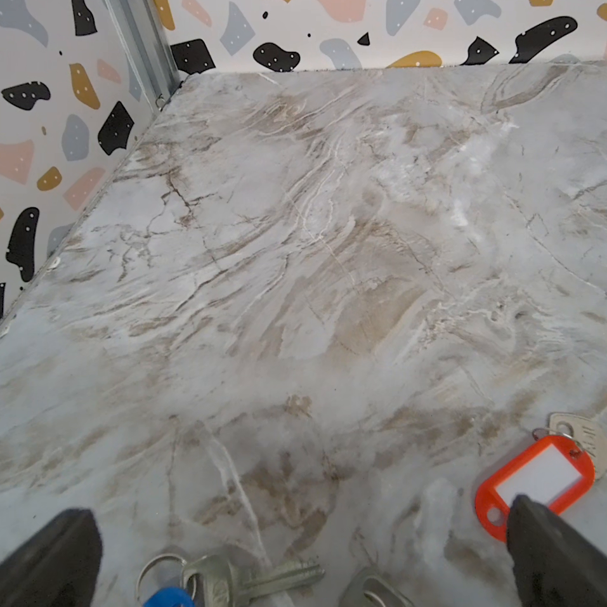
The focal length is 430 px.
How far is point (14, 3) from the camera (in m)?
0.318
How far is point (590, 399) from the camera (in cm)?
18.3
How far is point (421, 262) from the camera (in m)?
0.244
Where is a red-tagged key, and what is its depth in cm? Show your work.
Position in the image: (549, 474)
Edges: (483, 526), (583, 450)
Size in the image = √((583 − 483)² + (526 − 450)²) = 126 px
Real size ≈ 4.9 cm
Distance = focal length × real size / size in the image = 430 × 4.9 / 126 = 16.7 cm
